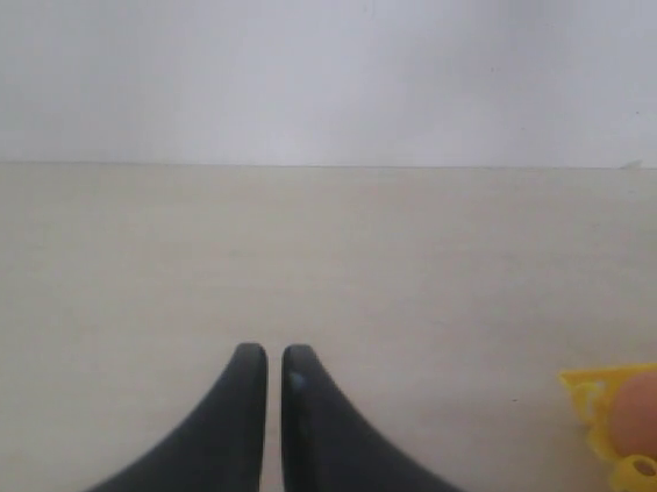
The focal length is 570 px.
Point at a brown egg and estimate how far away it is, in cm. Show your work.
Pixel: (631, 421)
Endpoints: (633, 377), (633, 454)
Apparent span = 454 - 377 = 77 px
True span: about 3.9 cm
Depth = focal length * true span / apparent span = 570 * 3.9 / 77 = 28.9 cm
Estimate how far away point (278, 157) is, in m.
0.690
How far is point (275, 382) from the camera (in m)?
0.109
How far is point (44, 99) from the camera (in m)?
0.674
